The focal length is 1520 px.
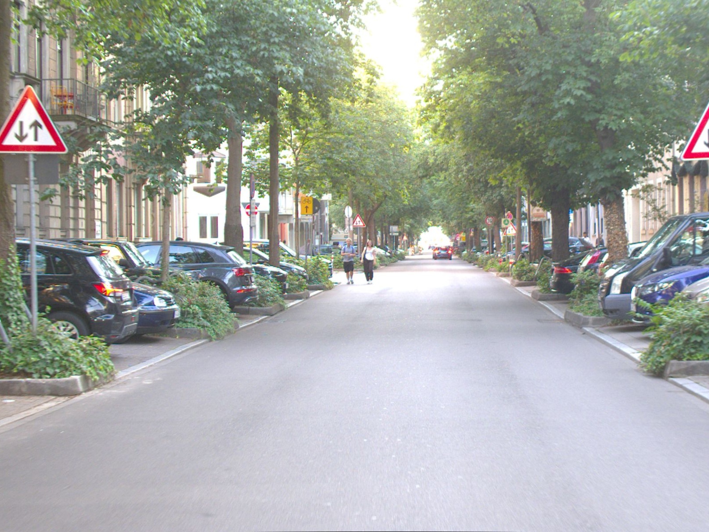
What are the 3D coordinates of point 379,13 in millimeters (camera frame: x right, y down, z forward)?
(650, -6387, 38575)

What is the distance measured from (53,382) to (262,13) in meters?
11.4

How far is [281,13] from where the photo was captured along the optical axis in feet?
83.5

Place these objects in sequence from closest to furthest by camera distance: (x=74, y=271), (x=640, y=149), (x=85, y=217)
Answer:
1. (x=74, y=271)
2. (x=640, y=149)
3. (x=85, y=217)

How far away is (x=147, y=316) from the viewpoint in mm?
20739

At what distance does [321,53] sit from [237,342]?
512 centimetres

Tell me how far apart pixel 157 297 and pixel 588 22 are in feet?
39.4

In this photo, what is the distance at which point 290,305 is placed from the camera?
121 feet

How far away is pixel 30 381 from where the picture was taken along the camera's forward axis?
1629 centimetres

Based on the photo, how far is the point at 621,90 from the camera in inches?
1215

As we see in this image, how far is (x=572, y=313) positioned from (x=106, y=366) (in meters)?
18.9

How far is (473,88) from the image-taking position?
167ft

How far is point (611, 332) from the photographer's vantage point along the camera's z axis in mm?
26595

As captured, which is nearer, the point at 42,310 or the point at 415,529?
the point at 415,529

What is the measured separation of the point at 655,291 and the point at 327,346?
519 centimetres

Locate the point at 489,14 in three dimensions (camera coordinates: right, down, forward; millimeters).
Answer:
(2917, -5364, 32624)

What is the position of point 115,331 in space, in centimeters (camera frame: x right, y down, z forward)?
(-316, 86, 2014)

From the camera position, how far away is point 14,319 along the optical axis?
17.2 metres

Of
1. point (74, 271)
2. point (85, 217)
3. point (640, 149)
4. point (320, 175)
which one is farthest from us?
point (320, 175)

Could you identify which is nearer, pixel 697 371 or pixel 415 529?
pixel 415 529

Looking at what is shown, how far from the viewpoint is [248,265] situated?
108ft

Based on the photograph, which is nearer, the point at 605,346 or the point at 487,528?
the point at 487,528

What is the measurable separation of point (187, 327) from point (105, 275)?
17.5ft
